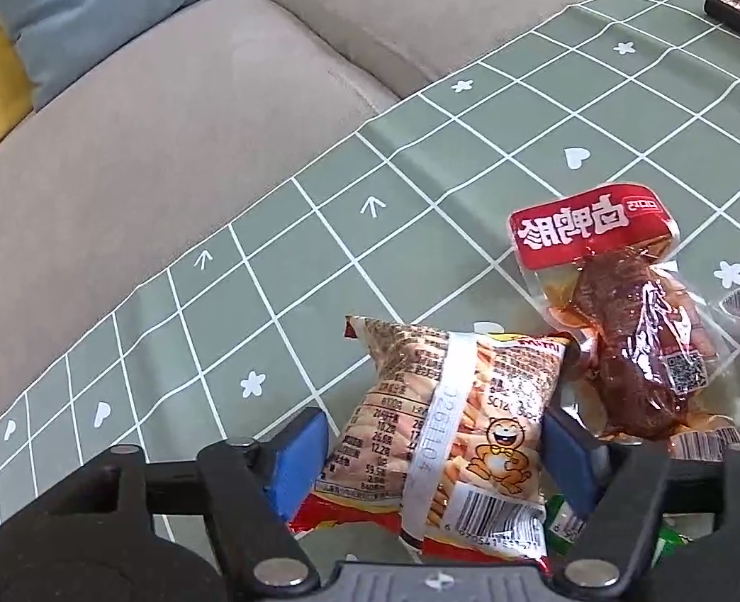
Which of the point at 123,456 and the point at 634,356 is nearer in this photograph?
the point at 123,456

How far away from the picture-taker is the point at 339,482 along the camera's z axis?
149 millimetres

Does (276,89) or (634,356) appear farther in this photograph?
(276,89)

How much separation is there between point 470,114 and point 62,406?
29.6 cm

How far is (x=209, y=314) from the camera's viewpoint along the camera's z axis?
27.0 cm

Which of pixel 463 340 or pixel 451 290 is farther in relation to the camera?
pixel 451 290

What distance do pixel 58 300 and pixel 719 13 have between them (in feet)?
1.633

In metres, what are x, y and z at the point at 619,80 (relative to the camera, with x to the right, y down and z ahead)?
(0.138, -0.126, 0.257)

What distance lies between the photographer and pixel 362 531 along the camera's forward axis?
0.180 meters

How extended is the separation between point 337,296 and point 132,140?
0.943 ft

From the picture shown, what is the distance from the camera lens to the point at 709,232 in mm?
189

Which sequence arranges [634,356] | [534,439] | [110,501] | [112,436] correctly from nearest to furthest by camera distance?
[110,501], [534,439], [634,356], [112,436]

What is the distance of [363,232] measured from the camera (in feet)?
0.851

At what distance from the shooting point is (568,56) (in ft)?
0.929

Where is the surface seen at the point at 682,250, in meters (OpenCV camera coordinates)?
(0.128, -0.021, 0.190)

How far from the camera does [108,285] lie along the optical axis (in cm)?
32.5

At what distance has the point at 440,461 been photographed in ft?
0.450

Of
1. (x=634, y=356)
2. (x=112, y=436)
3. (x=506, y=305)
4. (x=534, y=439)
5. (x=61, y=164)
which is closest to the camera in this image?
(x=534, y=439)

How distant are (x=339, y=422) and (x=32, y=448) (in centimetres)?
21.6

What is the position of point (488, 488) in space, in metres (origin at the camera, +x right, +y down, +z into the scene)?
(0.031, 0.051, 0.134)

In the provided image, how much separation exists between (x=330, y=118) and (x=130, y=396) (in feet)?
0.711

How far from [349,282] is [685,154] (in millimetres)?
173

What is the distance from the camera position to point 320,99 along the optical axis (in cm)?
36.0
